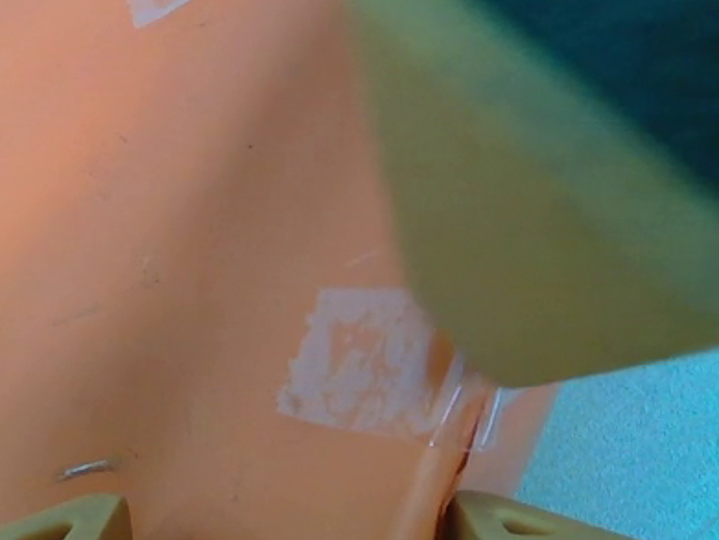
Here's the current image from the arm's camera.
* **fingertips to the paper at <10, 196> (cm; count right and down and forward as positive):** [-4.6, -2.9, +4.4]
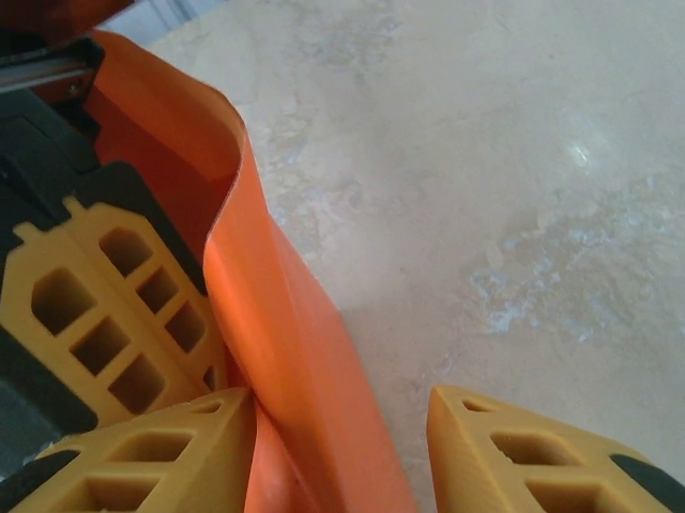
* **fingertips to the paper at <284, 321> (cm; use signs: + is right and down and forward):** [-1.2, -2.2, +0.2]
